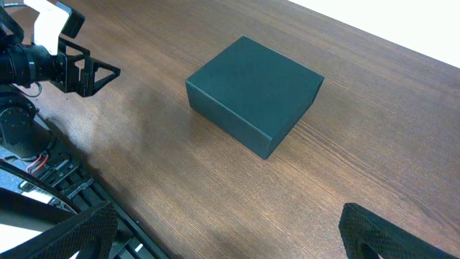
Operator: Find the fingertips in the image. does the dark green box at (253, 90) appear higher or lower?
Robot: Higher.
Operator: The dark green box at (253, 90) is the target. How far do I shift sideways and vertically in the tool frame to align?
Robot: Right: 1.8 inches and down: 1.7 inches.
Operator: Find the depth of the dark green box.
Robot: About 17.1 inches.
